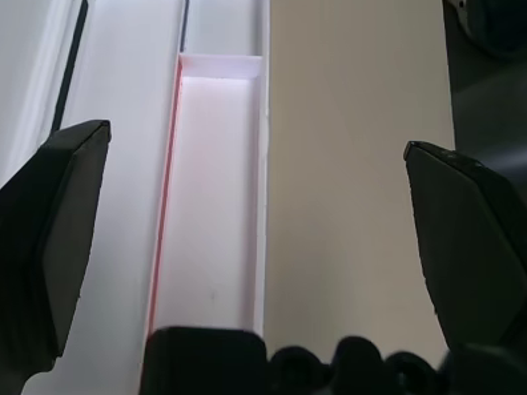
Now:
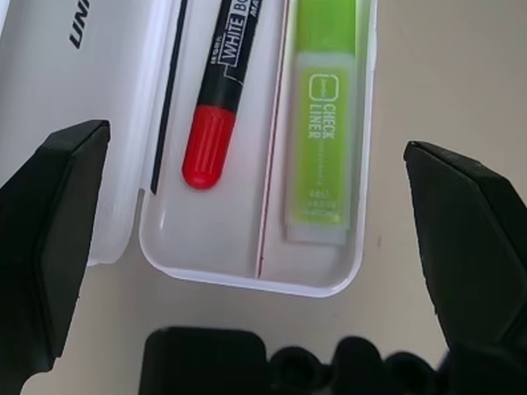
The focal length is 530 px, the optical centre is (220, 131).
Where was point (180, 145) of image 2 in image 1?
hidden
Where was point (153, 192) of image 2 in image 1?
hidden
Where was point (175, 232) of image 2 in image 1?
hidden
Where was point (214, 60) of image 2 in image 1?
hidden
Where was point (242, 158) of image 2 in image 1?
[125, 257]
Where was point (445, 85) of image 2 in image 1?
[339, 173]
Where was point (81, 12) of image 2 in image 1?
out of view
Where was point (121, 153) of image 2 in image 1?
out of view
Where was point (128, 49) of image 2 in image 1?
out of view
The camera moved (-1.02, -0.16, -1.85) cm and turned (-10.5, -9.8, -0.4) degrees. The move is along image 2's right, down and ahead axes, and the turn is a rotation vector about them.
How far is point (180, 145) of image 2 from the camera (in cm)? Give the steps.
Same point in image 1: hidden, so can't triangulate
Depth ≈ 22.6 cm
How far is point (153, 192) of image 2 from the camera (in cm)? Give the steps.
Same point in image 1: hidden, so can't triangulate
Depth ≈ 21.8 cm
